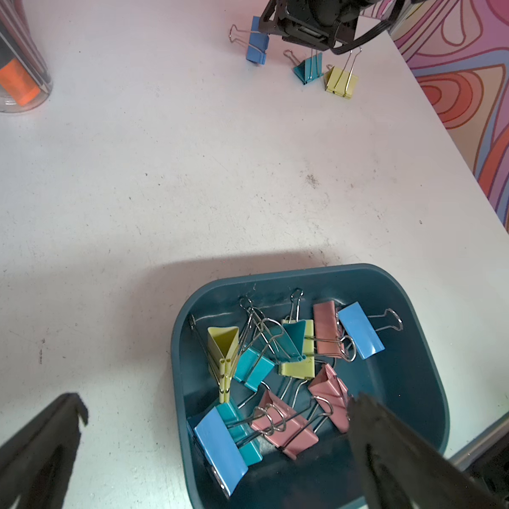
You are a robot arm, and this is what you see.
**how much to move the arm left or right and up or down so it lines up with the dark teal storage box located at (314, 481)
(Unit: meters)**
Right by 0.082 metres / down by 0.172 metres

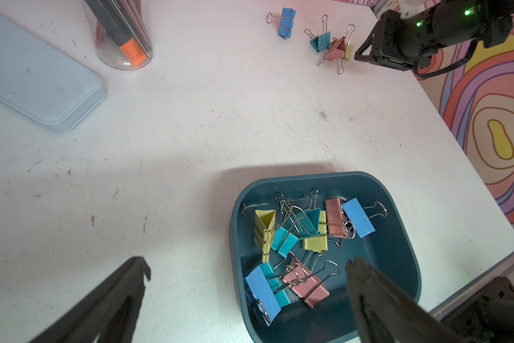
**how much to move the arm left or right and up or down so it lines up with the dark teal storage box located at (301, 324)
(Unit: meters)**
Right by 0.066 metres / down by 0.193 metres

